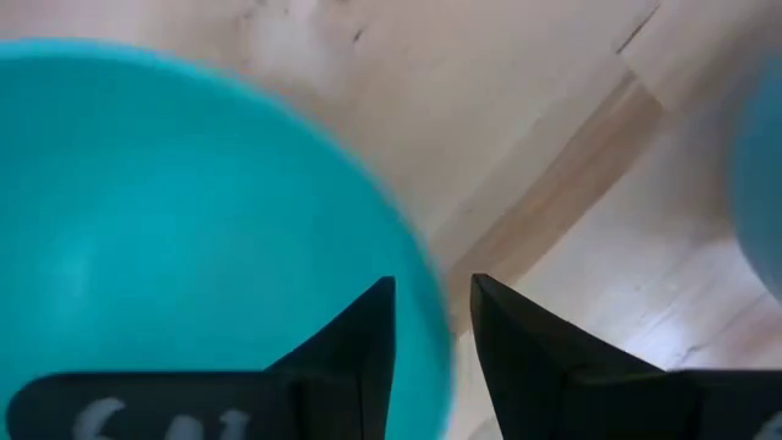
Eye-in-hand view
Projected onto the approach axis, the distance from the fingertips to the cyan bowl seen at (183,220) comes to 0.049 metres.
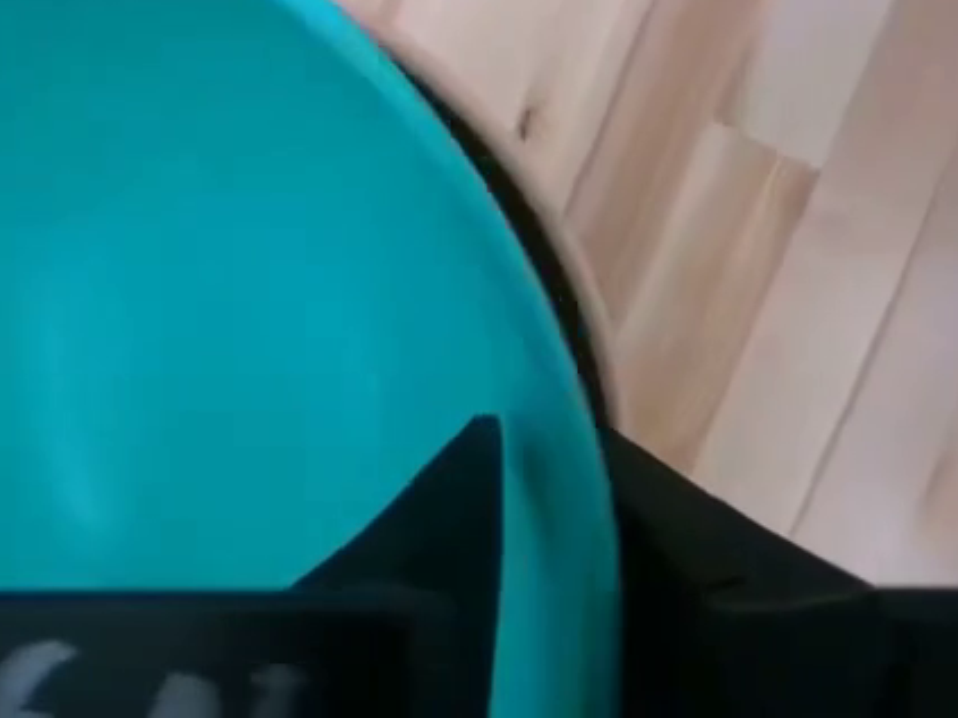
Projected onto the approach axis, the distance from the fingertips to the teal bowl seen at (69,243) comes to 0.035 metres.
